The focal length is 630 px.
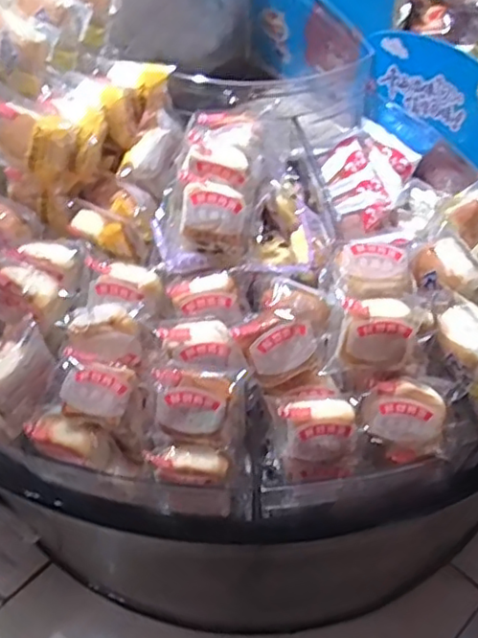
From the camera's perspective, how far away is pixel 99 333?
2.488 feet

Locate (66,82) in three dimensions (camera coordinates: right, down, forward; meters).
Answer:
(-0.219, -0.299, 0.861)

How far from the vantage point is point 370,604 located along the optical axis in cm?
133.4

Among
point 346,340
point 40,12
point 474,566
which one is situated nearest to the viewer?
point 346,340

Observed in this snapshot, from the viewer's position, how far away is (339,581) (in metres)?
1.266

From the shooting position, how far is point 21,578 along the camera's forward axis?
143.4 centimetres

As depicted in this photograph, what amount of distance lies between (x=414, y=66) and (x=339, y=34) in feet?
0.414

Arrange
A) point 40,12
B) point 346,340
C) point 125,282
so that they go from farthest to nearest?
point 40,12, point 125,282, point 346,340

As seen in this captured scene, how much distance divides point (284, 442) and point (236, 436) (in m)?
0.058

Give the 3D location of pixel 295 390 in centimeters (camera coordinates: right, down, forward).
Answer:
(6.8, 8.6, 74.4)

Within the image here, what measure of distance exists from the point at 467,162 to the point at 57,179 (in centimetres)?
55.5

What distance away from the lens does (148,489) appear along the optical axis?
31.94 inches

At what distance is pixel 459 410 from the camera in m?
0.759

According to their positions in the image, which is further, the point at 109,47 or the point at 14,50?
the point at 109,47

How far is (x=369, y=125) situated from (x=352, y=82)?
6.4cm

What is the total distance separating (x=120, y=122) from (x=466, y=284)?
488 millimetres

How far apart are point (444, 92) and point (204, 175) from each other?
0.347m

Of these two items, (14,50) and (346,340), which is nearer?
(346,340)

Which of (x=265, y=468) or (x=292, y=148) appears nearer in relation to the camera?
(x=265, y=468)

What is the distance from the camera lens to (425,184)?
942mm

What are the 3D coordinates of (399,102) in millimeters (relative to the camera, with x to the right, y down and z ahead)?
(230, -305, 921)

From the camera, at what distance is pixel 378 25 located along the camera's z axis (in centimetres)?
87.7

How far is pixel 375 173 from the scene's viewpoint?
36.56 inches
